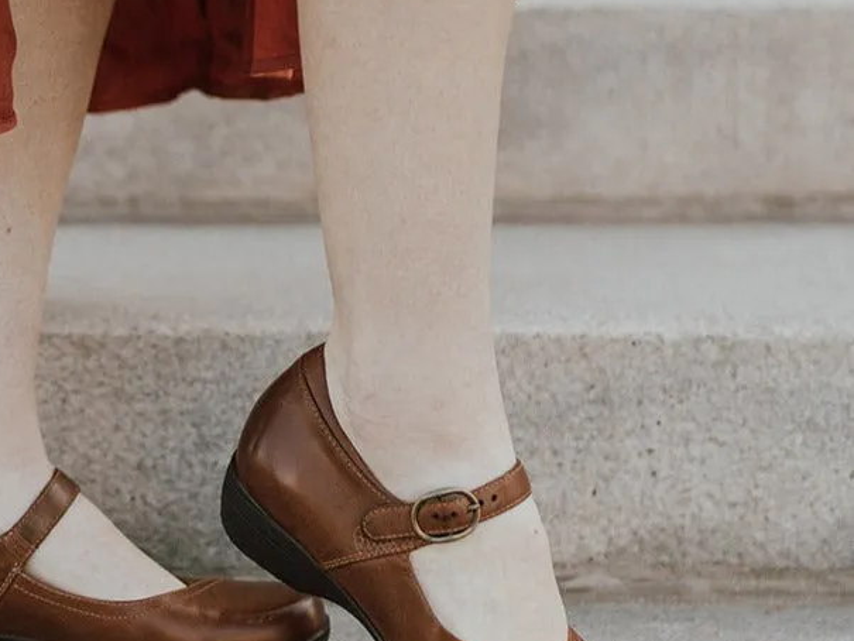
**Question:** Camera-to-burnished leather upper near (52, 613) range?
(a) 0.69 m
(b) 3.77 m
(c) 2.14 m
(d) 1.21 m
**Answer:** (d)

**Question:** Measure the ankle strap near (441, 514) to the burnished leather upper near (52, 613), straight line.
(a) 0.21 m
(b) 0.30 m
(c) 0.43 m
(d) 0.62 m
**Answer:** (a)

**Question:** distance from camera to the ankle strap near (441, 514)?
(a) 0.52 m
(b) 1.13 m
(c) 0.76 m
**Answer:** (b)

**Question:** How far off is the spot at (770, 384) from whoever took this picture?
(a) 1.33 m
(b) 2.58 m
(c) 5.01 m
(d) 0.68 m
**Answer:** (a)

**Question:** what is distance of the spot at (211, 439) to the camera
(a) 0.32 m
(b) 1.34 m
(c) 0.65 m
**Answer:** (b)

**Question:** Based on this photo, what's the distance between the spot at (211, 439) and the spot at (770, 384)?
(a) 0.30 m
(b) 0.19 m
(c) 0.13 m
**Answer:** (a)

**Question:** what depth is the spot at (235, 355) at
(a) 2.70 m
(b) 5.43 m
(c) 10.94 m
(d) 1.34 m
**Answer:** (d)

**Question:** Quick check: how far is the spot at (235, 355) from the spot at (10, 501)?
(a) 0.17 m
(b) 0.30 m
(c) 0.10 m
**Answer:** (a)

